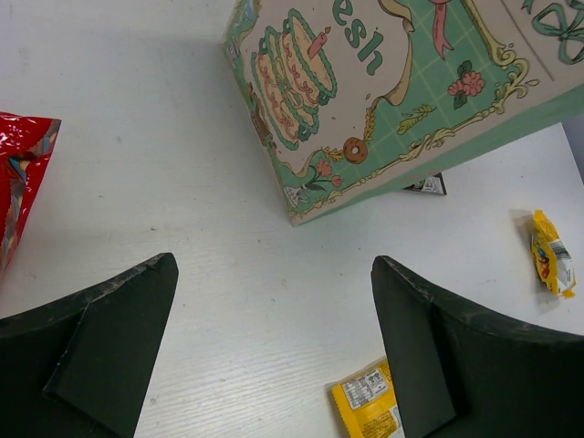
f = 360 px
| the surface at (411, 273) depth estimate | 11.7 centimetres |
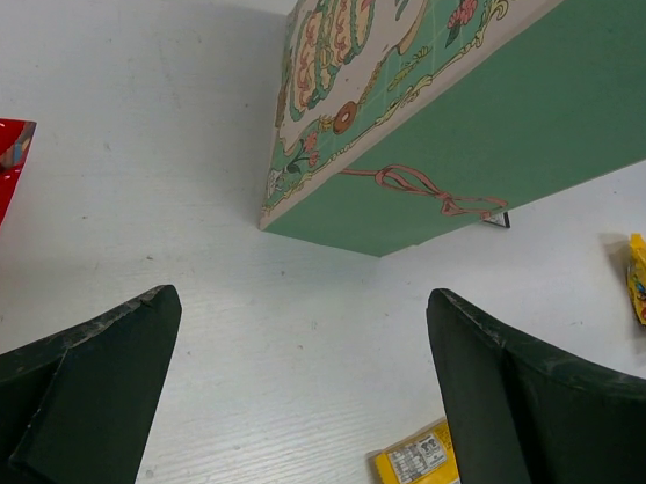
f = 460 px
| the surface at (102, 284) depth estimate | 28.3 centimetres |
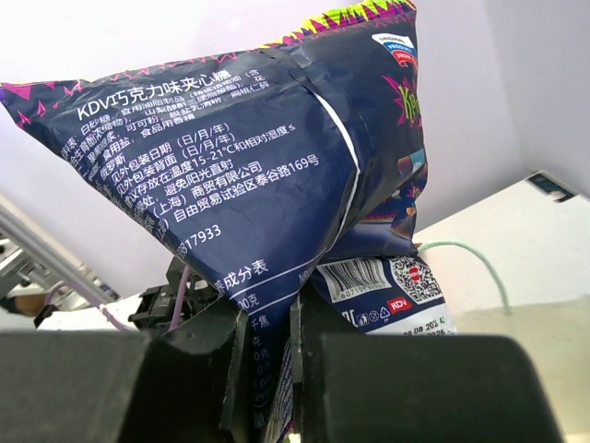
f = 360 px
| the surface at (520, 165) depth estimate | 83.5 centimetres |
